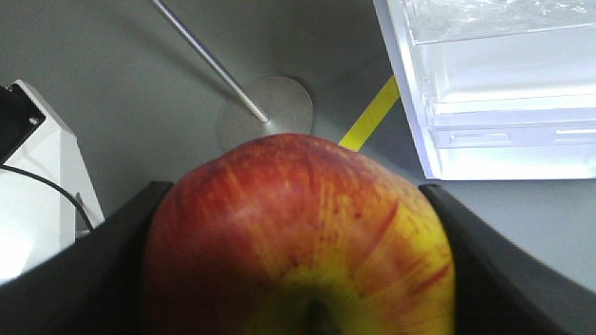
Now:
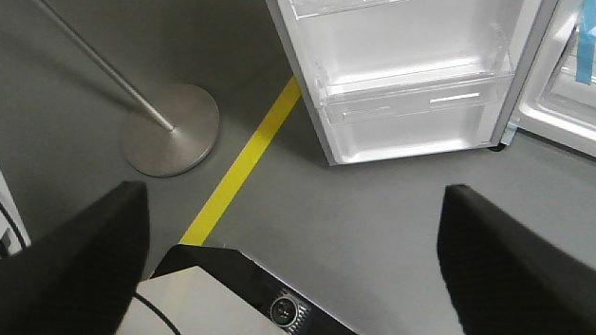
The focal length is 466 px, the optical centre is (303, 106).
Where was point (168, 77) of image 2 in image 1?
[265, 68]
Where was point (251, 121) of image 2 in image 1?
[345, 121]
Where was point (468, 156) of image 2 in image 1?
[589, 185]
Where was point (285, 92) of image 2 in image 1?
[382, 93]
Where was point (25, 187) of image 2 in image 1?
[130, 163]
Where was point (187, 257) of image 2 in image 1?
hidden
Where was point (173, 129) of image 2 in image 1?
[267, 121]
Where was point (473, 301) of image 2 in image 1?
on the gripper
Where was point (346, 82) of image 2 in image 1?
[457, 100]
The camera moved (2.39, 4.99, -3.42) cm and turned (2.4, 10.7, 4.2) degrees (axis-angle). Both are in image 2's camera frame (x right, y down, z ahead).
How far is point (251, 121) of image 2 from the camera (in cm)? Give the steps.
Match in image 1: (345, 121)
Lens distortion: small
Without the rotation = (345, 121) rotated by (-2.4, -10.7, -4.2) degrees = (259, 141)
Shift in y = 141 - 121 = 20 px
Pixels from centre = 141 - 106 = 35 px
Depth = (focal length · move down - pixels from centre · move ahead) / shift = (466 · 4.99 - 35 · (-3.42)) / 20 = (2325.34 - (-119.7)) / 20 = 2445.04 / 20 = 122.3 cm
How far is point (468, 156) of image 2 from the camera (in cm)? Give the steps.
Match in image 1: (589, 185)
Lens distortion: small
Without the rotation = (589, 185) rotated by (-2.4, -10.7, -4.2) degrees = (487, 181)
Shift in y = 181 - 156 = 25 px
Pixels from centre = 181 - 106 = 75 px
Depth = (focal length · move down - pixels from centre · move ahead) / shift = (466 · 4.99 - 75 · (-3.42)) / 25 = (2325.34 - (-256.5)) / 25 = 2581.84 / 25 = 103.3 cm
